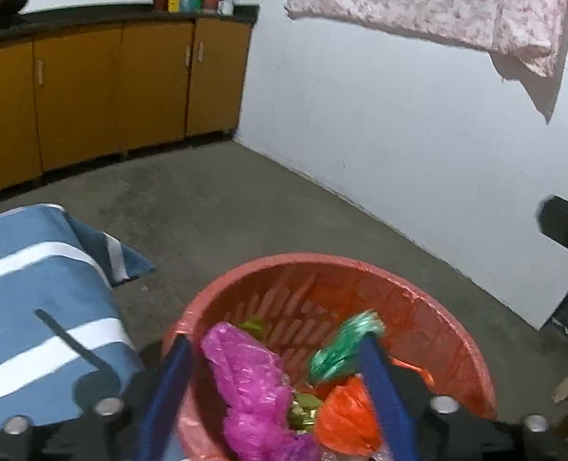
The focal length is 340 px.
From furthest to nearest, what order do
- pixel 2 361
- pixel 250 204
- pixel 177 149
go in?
1. pixel 177 149
2. pixel 250 204
3. pixel 2 361

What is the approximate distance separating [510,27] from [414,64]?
0.441 m

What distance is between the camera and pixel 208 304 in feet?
0.888

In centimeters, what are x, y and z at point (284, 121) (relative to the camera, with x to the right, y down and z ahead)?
(0.3, -58.8, 174.6)

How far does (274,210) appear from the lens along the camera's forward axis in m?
1.436

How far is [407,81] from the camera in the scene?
1.204 m

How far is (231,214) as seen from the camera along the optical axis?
135.1cm

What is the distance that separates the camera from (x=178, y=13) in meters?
1.342

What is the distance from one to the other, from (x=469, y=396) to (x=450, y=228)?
3.785 ft

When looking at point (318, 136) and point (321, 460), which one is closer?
point (321, 460)

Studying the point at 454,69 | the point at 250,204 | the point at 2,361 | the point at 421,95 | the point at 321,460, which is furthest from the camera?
the point at 250,204

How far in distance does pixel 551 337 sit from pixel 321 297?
1.313m

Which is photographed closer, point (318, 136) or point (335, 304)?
point (335, 304)

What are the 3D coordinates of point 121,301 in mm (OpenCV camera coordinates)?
(-471, 199, 881)

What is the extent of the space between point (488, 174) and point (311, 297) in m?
1.067

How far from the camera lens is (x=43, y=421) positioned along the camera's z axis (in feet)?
0.497

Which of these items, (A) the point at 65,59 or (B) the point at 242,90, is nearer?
(A) the point at 65,59

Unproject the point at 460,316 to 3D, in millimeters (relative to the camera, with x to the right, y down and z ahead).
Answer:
(635, 296, 1064)

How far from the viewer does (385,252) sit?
131.5 centimetres

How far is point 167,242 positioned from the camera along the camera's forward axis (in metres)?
1.139

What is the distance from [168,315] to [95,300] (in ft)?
2.180

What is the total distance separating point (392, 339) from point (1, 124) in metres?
1.586

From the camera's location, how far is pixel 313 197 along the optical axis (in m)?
1.603
